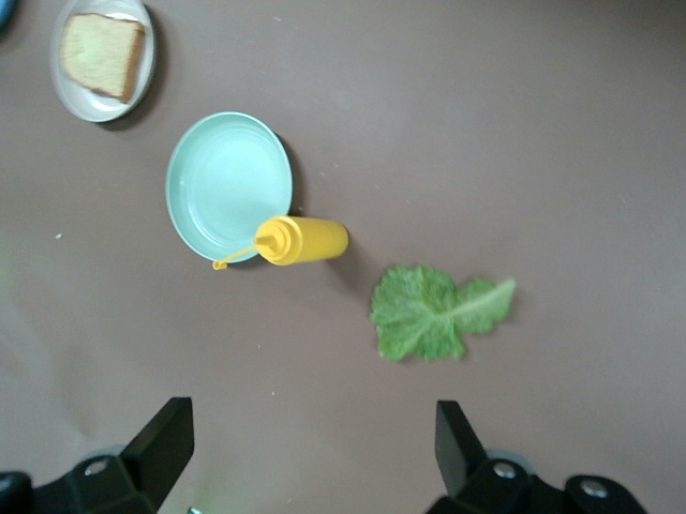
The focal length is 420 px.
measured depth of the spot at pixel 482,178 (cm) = 45.7
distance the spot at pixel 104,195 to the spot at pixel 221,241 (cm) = 24.5
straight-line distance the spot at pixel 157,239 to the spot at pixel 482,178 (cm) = 47.4
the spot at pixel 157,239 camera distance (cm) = 62.8
